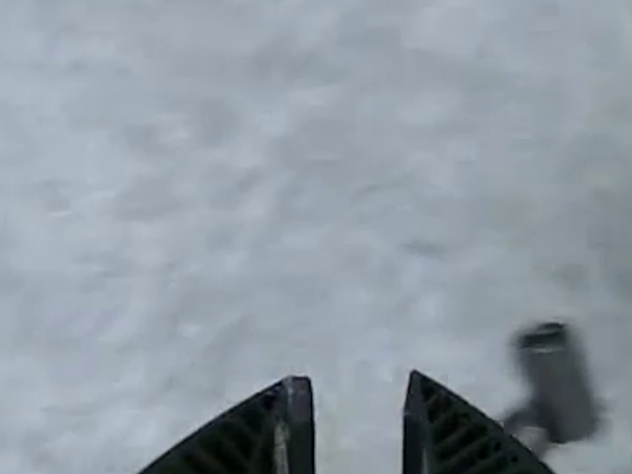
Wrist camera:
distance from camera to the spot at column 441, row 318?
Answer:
Its depth is about 9.4 inches.
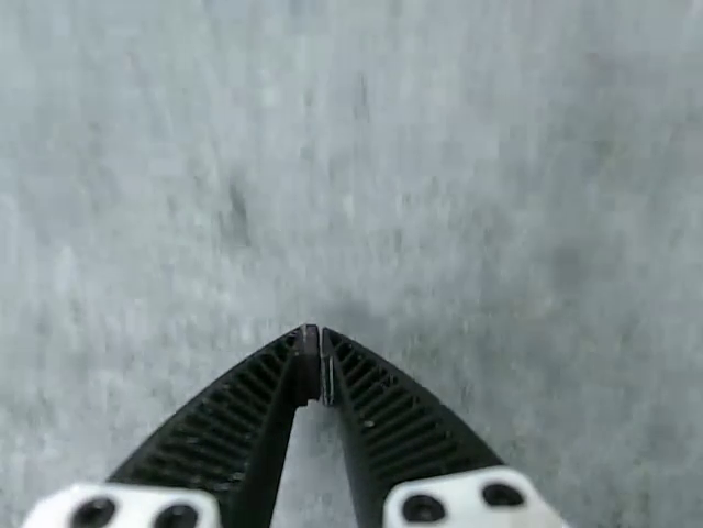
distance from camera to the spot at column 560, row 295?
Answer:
Its depth is about 5.9 inches.
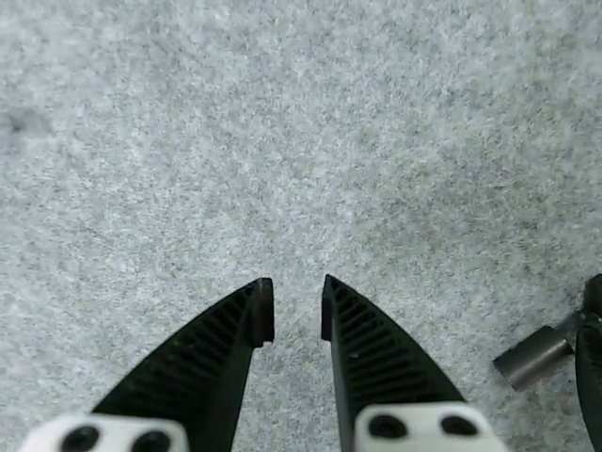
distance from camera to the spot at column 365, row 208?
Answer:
Its depth is about 7.7 inches.
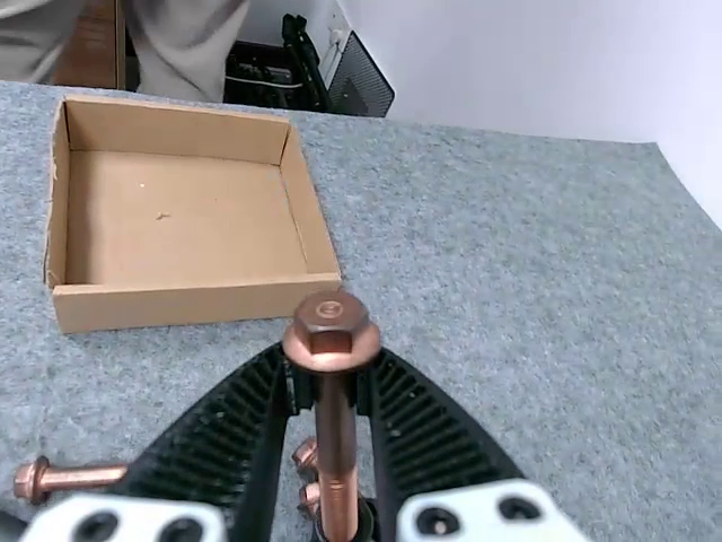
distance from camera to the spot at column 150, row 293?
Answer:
Its depth is about 10.8 inches.
